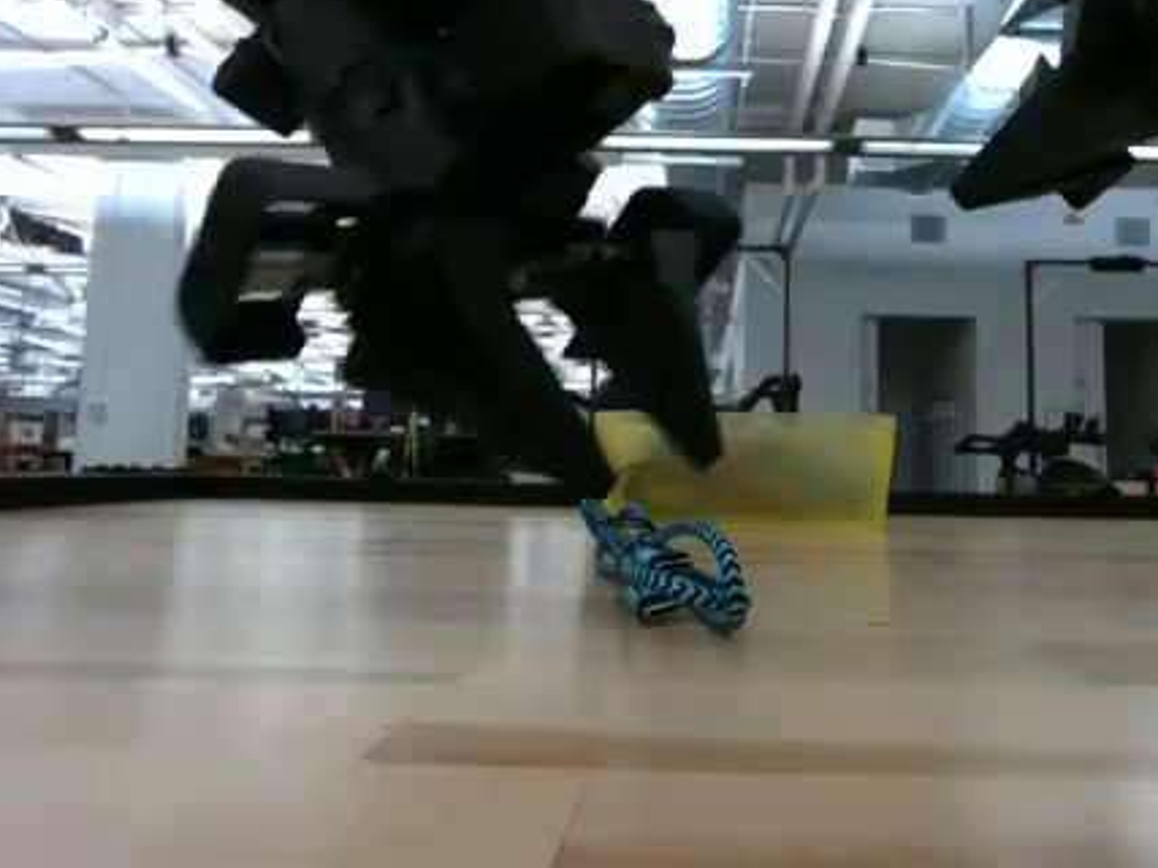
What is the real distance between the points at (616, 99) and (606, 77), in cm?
1.4
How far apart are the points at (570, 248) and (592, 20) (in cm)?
8.1
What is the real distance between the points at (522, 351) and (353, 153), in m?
0.098
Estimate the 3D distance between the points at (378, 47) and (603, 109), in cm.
7.8
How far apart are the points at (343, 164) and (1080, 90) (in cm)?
24.9
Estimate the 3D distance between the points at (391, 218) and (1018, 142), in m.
0.218
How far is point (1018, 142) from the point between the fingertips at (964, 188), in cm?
2.6
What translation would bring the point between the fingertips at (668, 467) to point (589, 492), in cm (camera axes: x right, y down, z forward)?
-2.0, 0.5, -1.7
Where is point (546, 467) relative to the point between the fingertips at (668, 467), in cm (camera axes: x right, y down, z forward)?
-3.2, -0.1, -1.3
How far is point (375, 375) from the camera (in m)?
0.241
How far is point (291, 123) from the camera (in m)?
0.331
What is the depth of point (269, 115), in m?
0.323
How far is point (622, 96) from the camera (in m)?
0.257
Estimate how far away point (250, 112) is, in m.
0.318
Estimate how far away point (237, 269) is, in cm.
19.4
